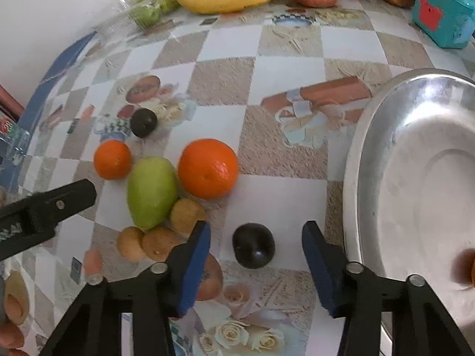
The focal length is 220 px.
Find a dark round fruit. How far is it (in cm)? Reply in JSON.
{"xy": [254, 244], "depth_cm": 11.6}
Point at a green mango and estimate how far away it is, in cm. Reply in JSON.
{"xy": [151, 184], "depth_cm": 13.0}
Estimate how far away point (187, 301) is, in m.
0.068
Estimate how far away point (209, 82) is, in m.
0.199
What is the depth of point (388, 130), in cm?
13.4
